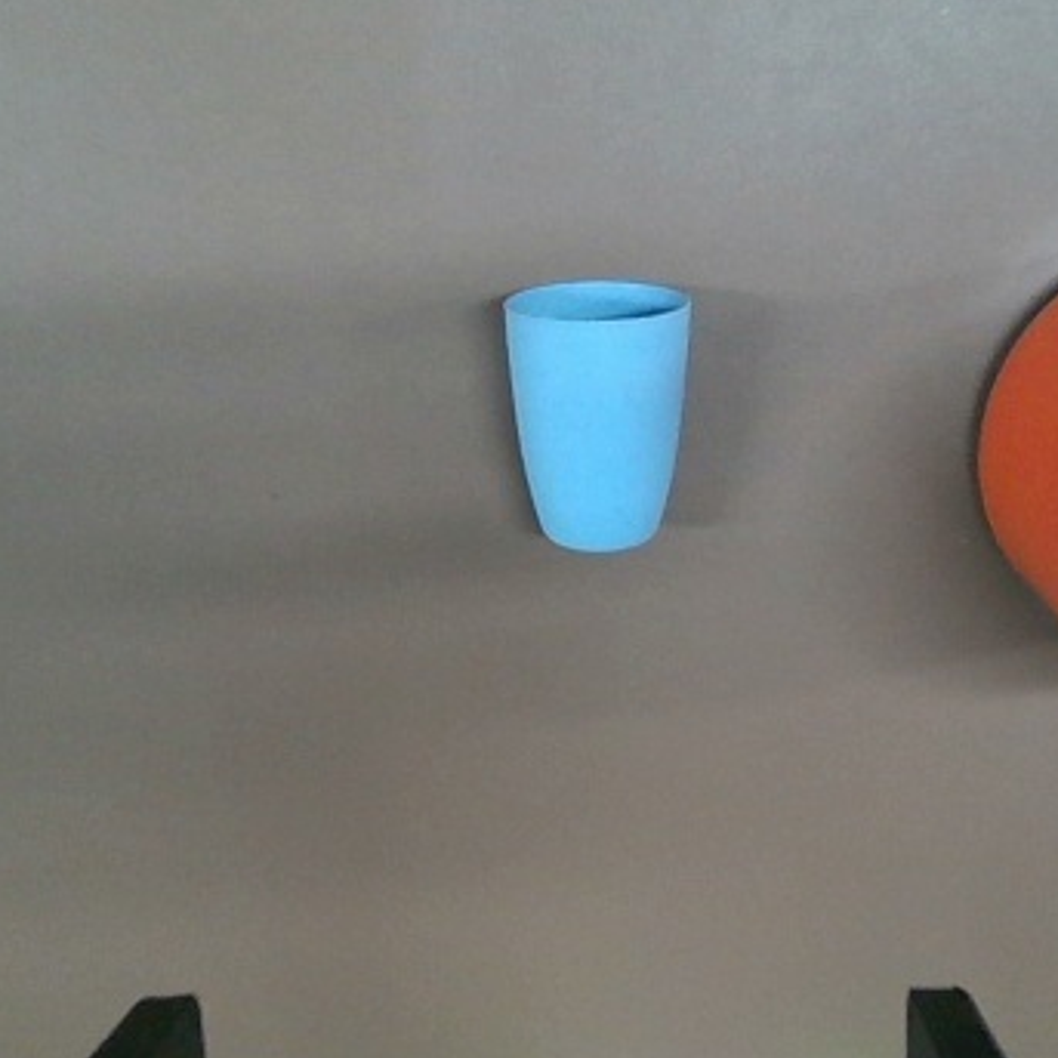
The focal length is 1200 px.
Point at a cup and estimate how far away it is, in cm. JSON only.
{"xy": [599, 353], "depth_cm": 47.3}
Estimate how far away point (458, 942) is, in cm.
66.4
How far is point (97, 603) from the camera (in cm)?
59.6
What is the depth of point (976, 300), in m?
0.533
